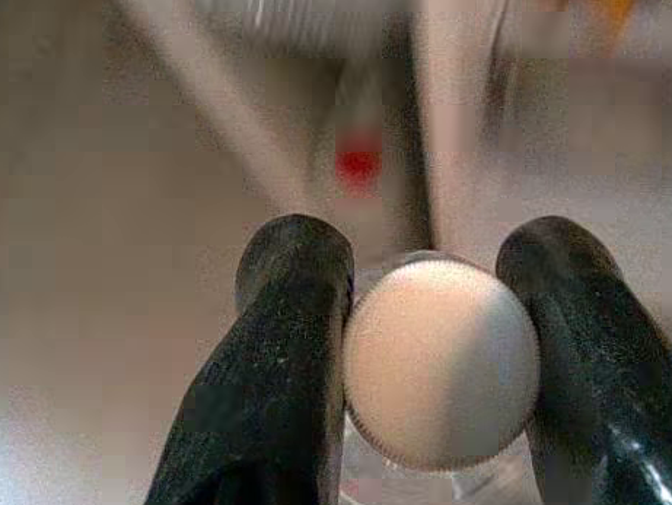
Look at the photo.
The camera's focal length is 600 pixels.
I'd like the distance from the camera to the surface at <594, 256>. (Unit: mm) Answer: ~81 millimetres.
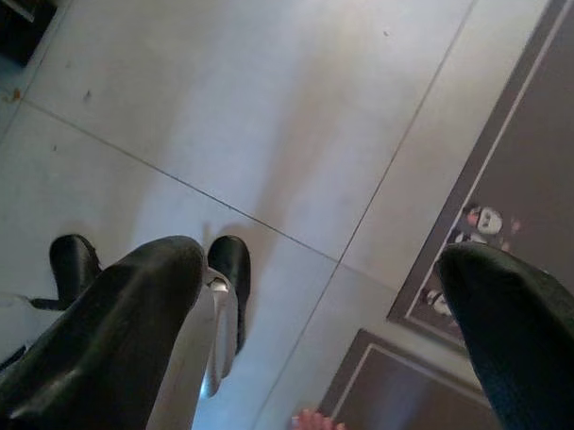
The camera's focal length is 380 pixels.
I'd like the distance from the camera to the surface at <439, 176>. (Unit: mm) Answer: ~615 millimetres.
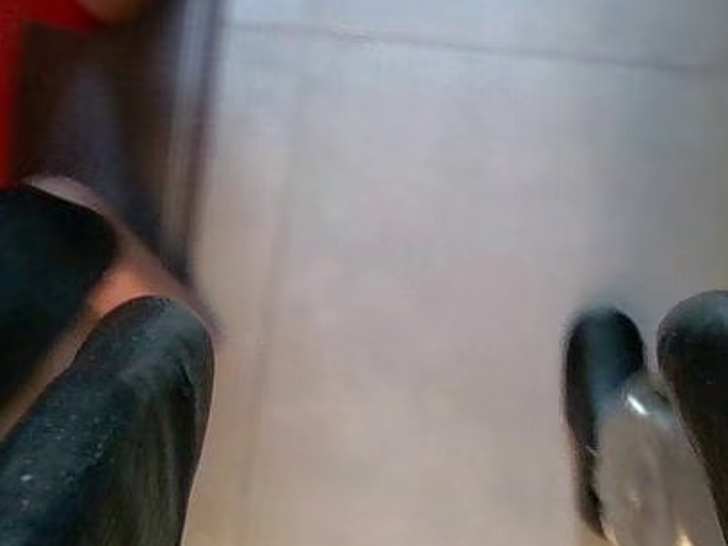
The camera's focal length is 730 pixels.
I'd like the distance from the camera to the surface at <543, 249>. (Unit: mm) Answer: ~598 millimetres.
